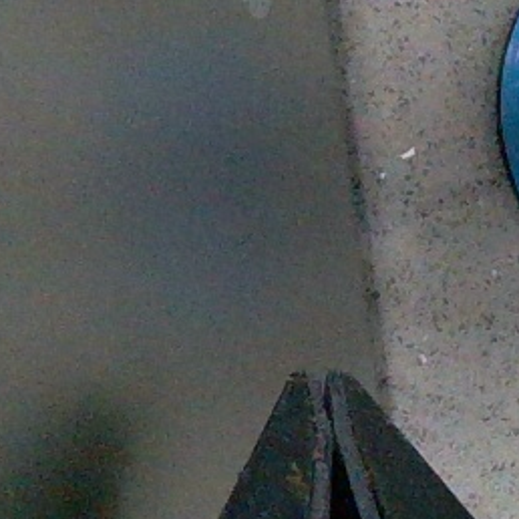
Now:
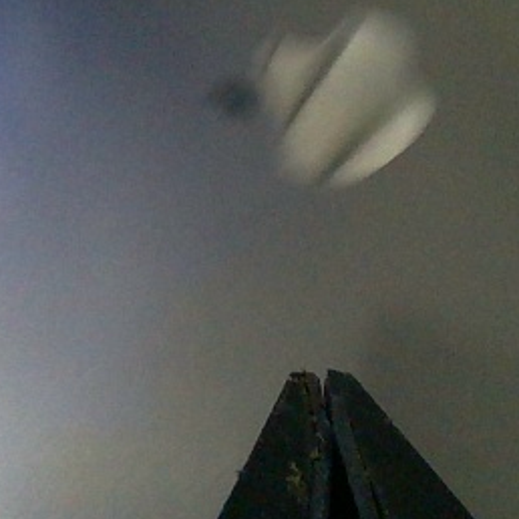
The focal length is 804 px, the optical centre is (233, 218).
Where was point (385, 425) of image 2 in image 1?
on the gripper
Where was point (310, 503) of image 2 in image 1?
on the gripper
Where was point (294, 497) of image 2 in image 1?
on the gripper
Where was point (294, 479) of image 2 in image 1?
on the gripper
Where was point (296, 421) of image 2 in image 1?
on the gripper
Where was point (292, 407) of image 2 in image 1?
on the gripper
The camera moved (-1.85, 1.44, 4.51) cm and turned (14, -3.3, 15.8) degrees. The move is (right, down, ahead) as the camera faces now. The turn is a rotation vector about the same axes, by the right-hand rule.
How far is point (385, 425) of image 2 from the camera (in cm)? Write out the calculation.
In image 1: it moves with the camera, so can't triangulate
Depth by eye ≈ 8.8 cm
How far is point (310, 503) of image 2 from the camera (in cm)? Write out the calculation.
In image 1: it moves with the camera, so can't triangulate
Depth by eye ≈ 7.5 cm
